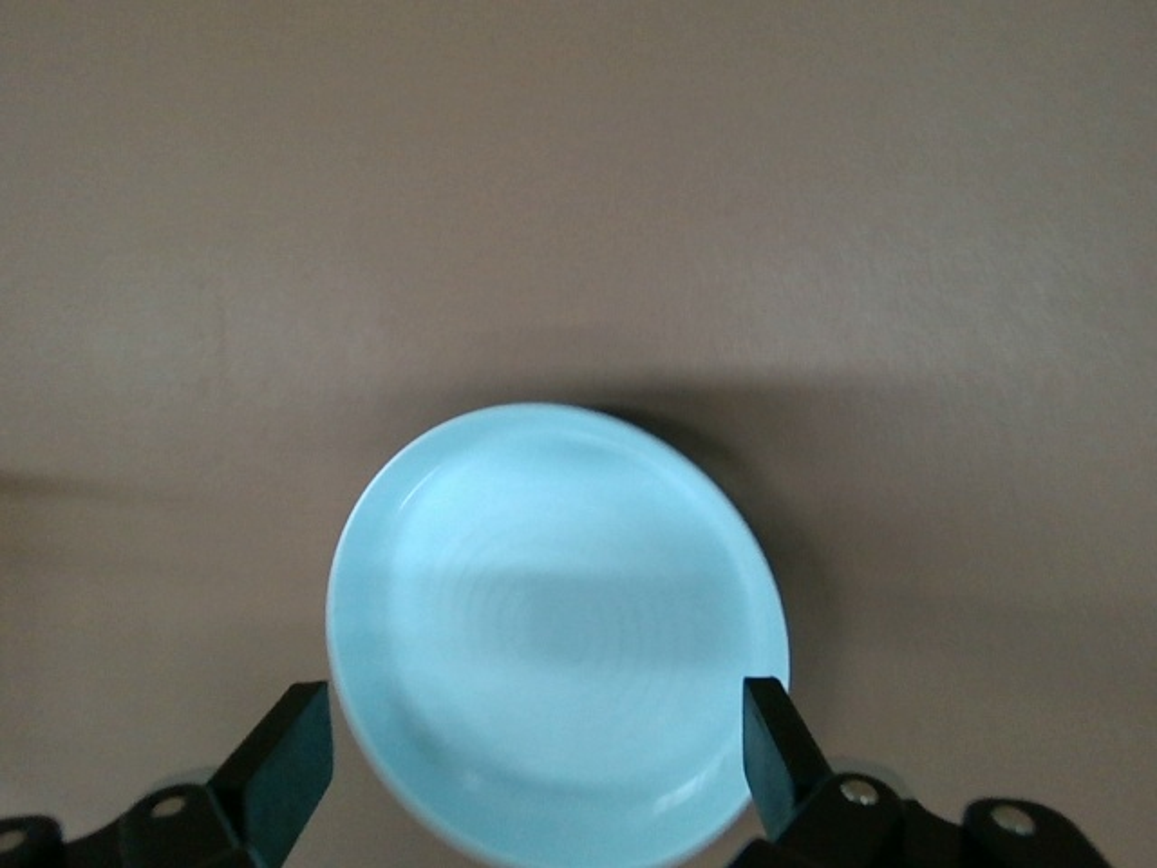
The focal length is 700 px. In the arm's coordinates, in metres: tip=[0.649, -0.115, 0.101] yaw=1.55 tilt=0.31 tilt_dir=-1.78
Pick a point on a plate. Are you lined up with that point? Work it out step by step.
Plate: pixel (557, 617)
Where the gripper would land: (640, 572)
Gap right in the picture ≈ -0.035 m
Gap up in the picture ≈ -0.021 m
Picture right, in the arm's axes = (cos(yaw), sin(yaw)) = (cos(1.55), sin(1.55)) = (0.021, 1.000)
Picture up, in the arm's axes = (-sin(yaw), cos(yaw)) = (-1.000, 0.021)
Move = gap right · picture right + gap up · picture up = -0.035 · (0.021, 1.000) + (-0.021) · (-1.000, 0.021) = (0.020, -0.035) m
Goal = tip + move = (0.649, -0.115) + (0.020, -0.035) = (0.669, -0.150) m
Length of the move = √(0.020² + (-0.035)²) = 0.040 m
Lined up (within 0.02 m)? 0.040 ≥ 0.02, so no
